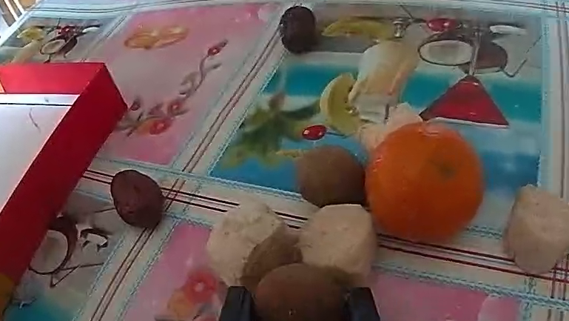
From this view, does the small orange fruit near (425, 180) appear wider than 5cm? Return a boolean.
false

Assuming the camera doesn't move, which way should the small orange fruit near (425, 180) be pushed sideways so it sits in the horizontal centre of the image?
left

